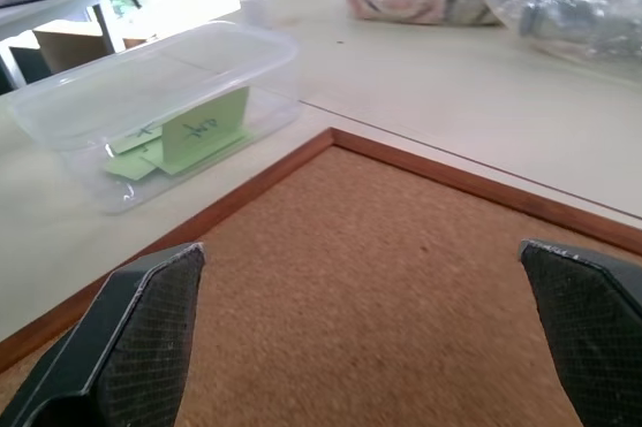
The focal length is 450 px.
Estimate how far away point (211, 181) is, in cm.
33.1
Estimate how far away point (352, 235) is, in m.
0.26
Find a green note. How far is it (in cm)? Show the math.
Pixel: (213, 122)
Endpoints: (163, 151), (244, 110)
Apparent size = sqrt((244 - 163)^2 + (151 - 110)^2) = 91 px
Actual size ≈ 6.9 cm
Depth = focal length * actual size / apparent size = 450 * 6.9 / 91 = 34.1 cm
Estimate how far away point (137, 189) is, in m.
0.33
